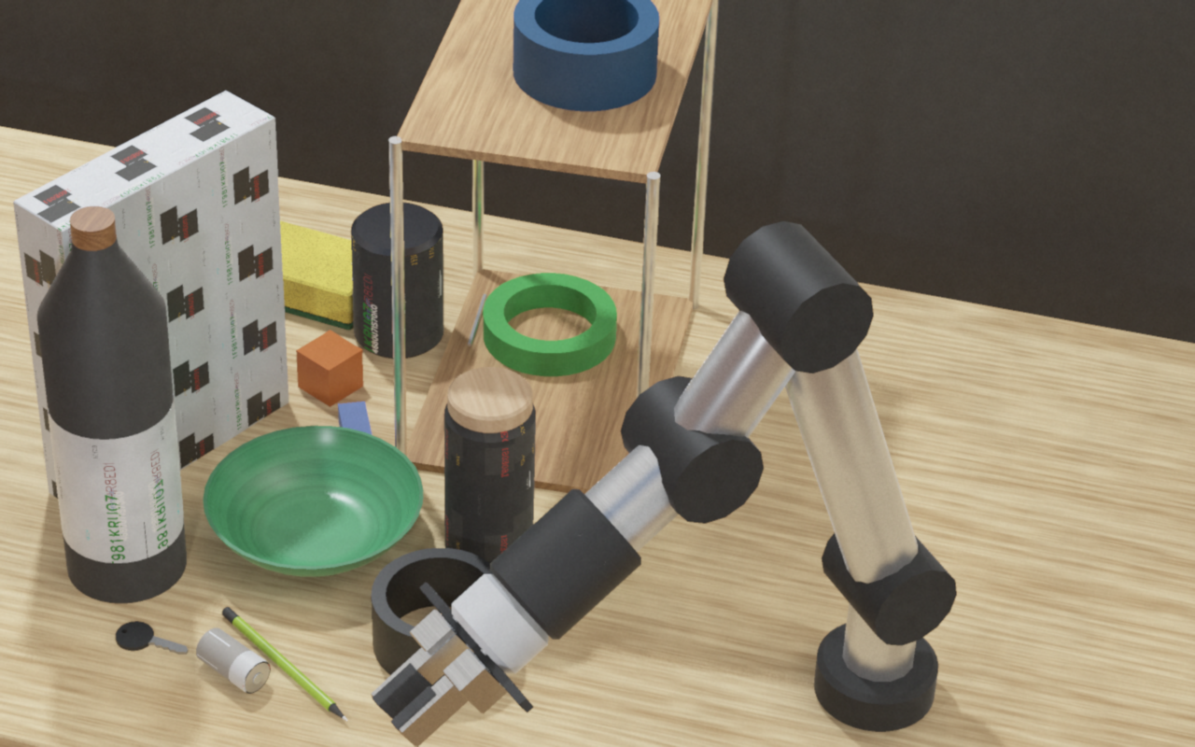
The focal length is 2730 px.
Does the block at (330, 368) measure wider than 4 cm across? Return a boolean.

True

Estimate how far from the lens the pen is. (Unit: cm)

194 cm.

